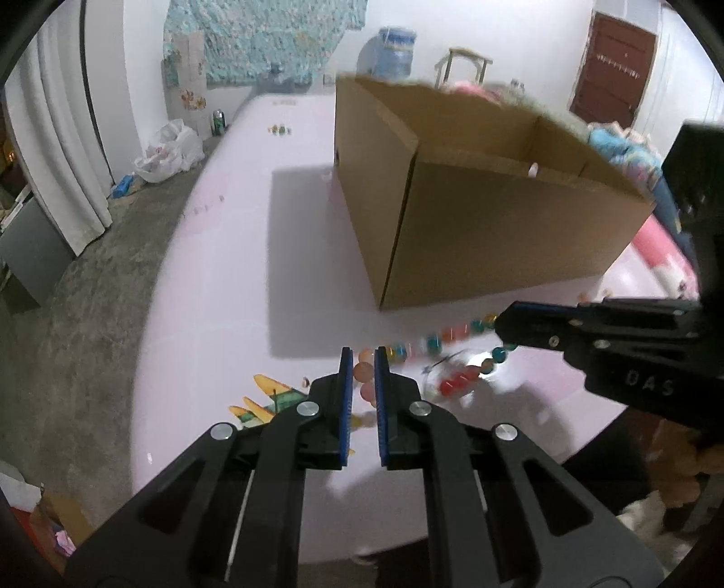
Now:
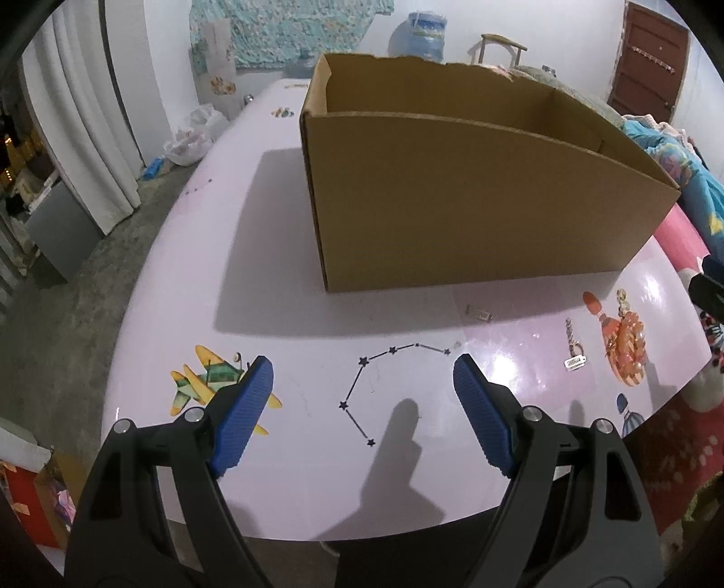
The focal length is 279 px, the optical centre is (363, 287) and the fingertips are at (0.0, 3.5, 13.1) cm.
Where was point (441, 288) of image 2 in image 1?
[475, 301]
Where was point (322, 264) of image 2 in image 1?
[382, 285]
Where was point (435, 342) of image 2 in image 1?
[479, 347]
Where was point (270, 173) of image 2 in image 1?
[286, 192]
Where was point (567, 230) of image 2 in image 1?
[570, 247]
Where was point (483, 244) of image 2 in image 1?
[514, 263]
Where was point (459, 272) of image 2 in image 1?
[491, 286]
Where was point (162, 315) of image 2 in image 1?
[201, 346]
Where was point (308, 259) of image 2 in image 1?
[353, 279]
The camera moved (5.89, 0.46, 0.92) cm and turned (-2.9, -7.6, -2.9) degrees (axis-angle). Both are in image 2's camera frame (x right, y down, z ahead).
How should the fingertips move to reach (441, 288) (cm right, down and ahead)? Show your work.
Same point in image 1: (475, 301)
Lens distortion: small
Without the rotation = (475, 301) rotated by (2.9, 7.6, 2.9) degrees = (520, 294)
Disparity in x = 520 - 441 = 79 px
Pixels from centre = 520 - 363 = 157 px
Depth = (focal length * move right - pixels from centre * move ahead) / disparity = (279 * 5.89 - 157 * 0.92) / 79 = (1643.31 - 144.44) / 79 = 1498.87 / 79 = 19.0 cm
Right of the camera ≈ 5.5 cm
Down from the camera ≈ 0.0 cm
Offset = (right, down, depth) - fingertips = (5.5, 0.0, 19.0) - (0.0, 3.5, 13.1) = (5.5, -3.5, 5.9) cm
Between the fingers? no
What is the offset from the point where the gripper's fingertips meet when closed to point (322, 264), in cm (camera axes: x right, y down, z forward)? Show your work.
Same point in image 1: (382, 285)
Lens distortion: small
Without the rotation = (382, 285) rotated by (2.9, 7.6, 2.9) degrees = (420, 273)
Disparity in x = 420 - 322 = 98 px
Pixels from centre = 420 - 363 = 57 px
Depth = (focal length * move right - pixels from centre * move ahead) / disparity = (279 * 5.89 - 57 * 0.92) / 98 = (1643.31 - 52.44) / 98 = 1590.87 / 98 = 16.2 cm
Right of the camera = (x - centre x) * depth / focal length = (322 - 363) * 16.2 / 279 = -2.4 cm
Down from the camera = (y - centre y) * depth / focal length = (264 - 287) * 16.2 / 279 = -1.3 cm
Offset = (right, down, depth) - fingertips = (-2.4, -1.3, 16.2) - (0.0, 3.5, 13.1) = (-2.4, -4.8, 3.1) cm
Between the fingers? no
